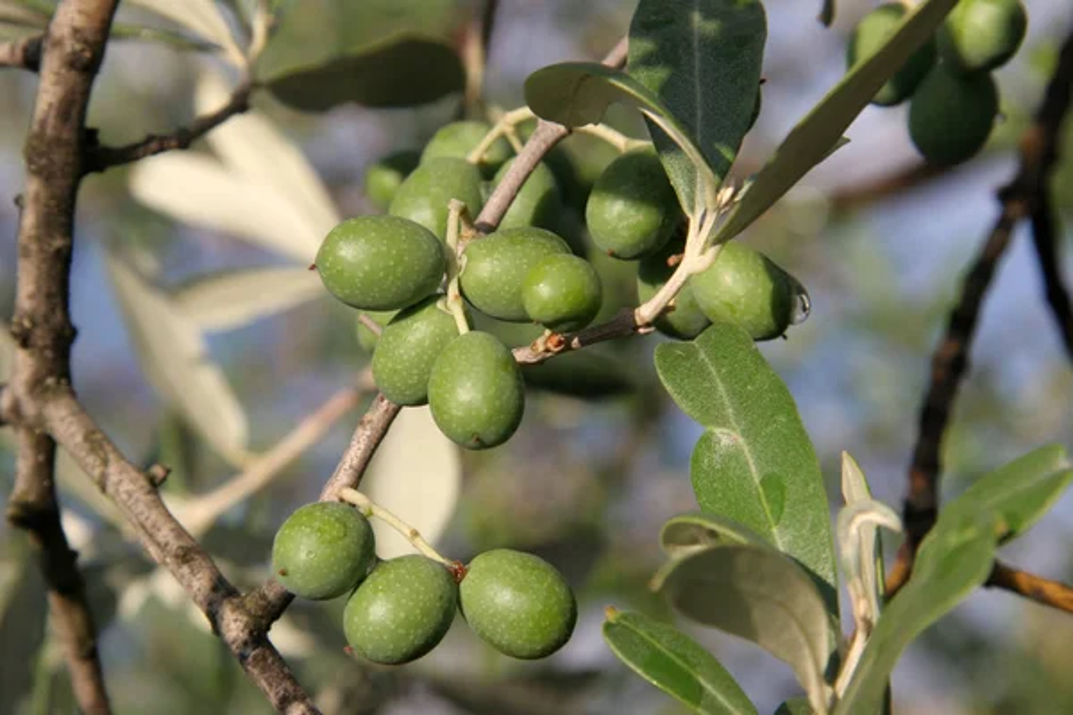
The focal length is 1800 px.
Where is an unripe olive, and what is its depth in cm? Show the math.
Position in the image: (380, 263)
Endpoints: (317, 261), (446, 265)
Size in pixels = √((446 − 317)² + (265 − 261)²) = 129 px
True size ≈ 2.0 cm
Depth = focal length × true size / size in pixels = 1800 × 2.0 / 129 = 27.9 cm
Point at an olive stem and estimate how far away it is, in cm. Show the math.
Position in the image: (455, 265)
Endpoints: (453, 199), (458, 333)
Size in pixels = √((458 − 453)² + (333 − 199)²) = 134 px
True size ≈ 2.1 cm
Depth = focal length × true size / size in pixels = 1800 × 2.1 / 134 = 28.2 cm
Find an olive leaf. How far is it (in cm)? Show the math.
Position in the image: (751, 445)
Endpoints: (694, 342), (834, 614)
Size in pixels = √((834 − 694)² + (614 − 342)²) = 306 px
True size ≈ 4.8 cm
Depth = focal length × true size / size in pixels = 1800 × 4.8 / 306 = 28.2 cm
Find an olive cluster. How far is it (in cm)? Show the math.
Position in the image: (517, 272)
Endpoints: (324, 283), (789, 276)
Size in pixels = √((789 − 324)² + (283 − 276)²) = 465 px
True size ≈ 7.2 cm
Depth = focal length × true size / size in pixels = 1800 × 7.2 / 465 = 27.9 cm
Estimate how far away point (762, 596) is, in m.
0.248
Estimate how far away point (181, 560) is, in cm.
28.6
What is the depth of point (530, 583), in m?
0.273
